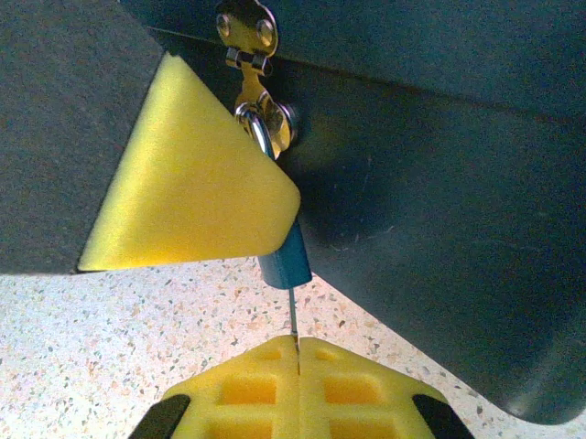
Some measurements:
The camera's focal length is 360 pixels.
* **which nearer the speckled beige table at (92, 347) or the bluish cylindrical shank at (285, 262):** bluish cylindrical shank
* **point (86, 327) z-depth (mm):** 208
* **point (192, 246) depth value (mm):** 60
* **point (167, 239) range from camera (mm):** 56
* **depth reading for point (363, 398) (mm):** 74
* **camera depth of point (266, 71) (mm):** 92
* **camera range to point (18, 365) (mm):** 211
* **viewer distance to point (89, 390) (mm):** 185
